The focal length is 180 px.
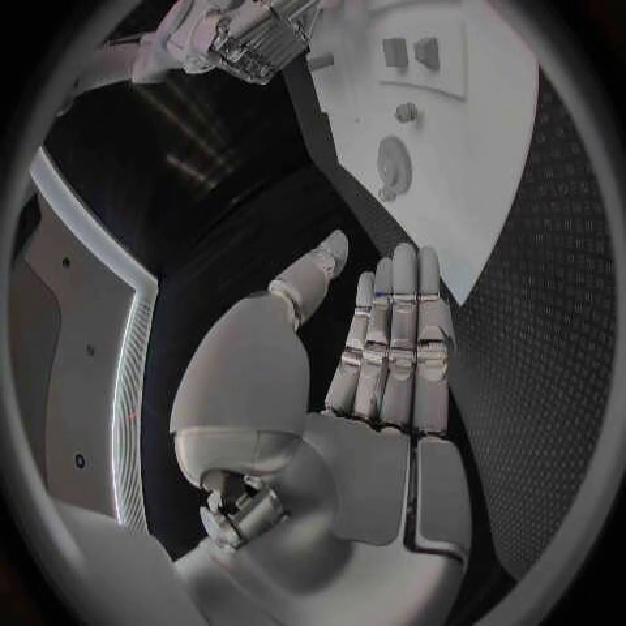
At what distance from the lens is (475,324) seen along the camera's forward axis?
0.494 feet

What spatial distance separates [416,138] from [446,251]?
0.328 ft

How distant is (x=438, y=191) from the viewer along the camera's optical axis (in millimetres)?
135

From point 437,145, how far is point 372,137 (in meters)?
0.122

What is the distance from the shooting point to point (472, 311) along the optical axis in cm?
15.0

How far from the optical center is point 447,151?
0.101 meters

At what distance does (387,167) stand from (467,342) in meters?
0.196

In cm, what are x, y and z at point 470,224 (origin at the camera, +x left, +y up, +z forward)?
(-13.5, 6.2, 11.4)

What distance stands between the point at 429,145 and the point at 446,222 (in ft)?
0.208

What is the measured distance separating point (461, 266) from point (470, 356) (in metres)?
0.097

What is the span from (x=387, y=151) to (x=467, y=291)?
153mm

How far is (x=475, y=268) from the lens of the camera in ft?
0.414

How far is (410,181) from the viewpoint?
0.556 ft

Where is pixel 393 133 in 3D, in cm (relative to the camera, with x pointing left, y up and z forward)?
(-8.9, 16.7, 15.5)

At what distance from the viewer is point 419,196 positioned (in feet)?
0.554

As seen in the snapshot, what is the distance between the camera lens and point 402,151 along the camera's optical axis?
0.151 meters

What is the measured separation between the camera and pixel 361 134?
217mm

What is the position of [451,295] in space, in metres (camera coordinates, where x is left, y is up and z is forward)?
(-0.165, 0.018, 0.180)
